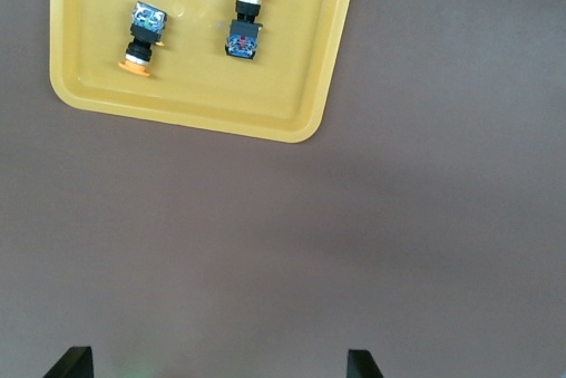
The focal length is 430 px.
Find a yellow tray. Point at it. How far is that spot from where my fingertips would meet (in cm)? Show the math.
Where the fingertips would meet: at (225, 358), depth ≈ 16.4 cm
Yellow tray: at (218, 104), depth ≈ 56.4 cm
Ahead = object depth - fingertip depth = 56.4 - 16.4 = 40.0 cm
Right of the fingertips ≈ -3.4 cm
Down from the fingertips ≈ -18.7 cm
Straight-line distance = √(ahead² + right² + down²) = √(40.0² + (-3.4)² + (-18.7)²) = 44.3 cm
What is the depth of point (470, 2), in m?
0.531
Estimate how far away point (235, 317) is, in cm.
69.1
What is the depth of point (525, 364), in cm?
76.4
